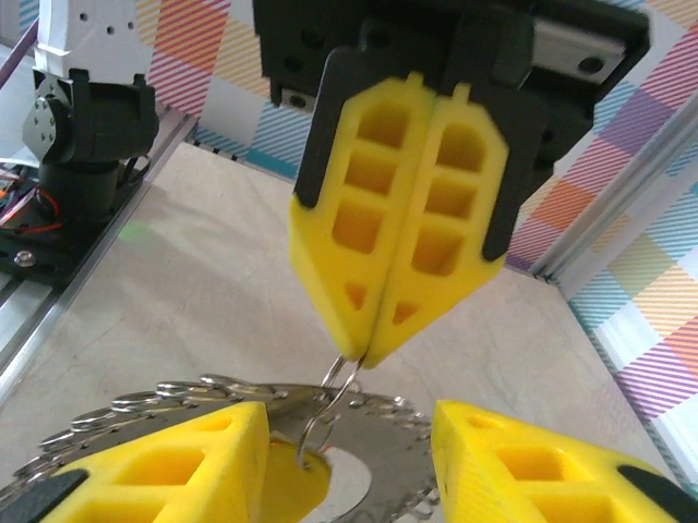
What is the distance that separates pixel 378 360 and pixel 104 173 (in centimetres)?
37.3

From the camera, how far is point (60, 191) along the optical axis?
1.230 feet

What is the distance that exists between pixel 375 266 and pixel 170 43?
65.7 cm

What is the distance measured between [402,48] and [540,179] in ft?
0.225

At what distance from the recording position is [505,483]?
0.060 metres

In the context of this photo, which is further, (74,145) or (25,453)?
(74,145)

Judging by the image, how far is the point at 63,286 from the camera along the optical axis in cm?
35.7

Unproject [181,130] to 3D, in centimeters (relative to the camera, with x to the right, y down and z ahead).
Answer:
(-24.1, -19.8, 63.4)

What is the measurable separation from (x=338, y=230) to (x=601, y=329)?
788 millimetres

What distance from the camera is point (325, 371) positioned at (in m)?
0.412

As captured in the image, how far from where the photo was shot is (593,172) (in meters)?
0.759

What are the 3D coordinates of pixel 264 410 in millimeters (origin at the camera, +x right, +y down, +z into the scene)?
(-17, 31, 90)

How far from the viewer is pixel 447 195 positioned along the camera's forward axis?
0.099 m

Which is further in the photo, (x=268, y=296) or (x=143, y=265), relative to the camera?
(x=268, y=296)

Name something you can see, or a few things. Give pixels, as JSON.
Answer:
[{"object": "keyring", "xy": [142, 405]}]

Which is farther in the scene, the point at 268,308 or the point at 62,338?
the point at 268,308

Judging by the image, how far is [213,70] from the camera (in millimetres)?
636

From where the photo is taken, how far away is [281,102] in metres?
0.143
